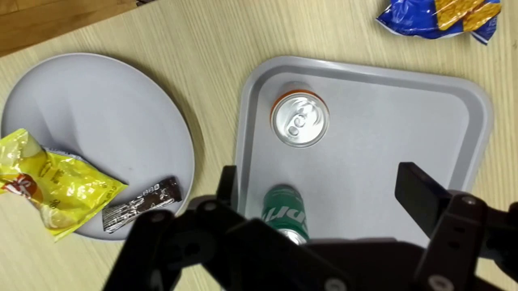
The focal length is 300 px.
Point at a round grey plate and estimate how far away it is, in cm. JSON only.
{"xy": [92, 108], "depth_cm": 39.5}
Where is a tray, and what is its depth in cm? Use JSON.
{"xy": [410, 116], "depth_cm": 37.3}
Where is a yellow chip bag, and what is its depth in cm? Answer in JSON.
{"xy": [47, 175], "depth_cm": 38.6}
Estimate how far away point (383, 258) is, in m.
0.09
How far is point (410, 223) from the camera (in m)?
0.41
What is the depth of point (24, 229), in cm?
45.8
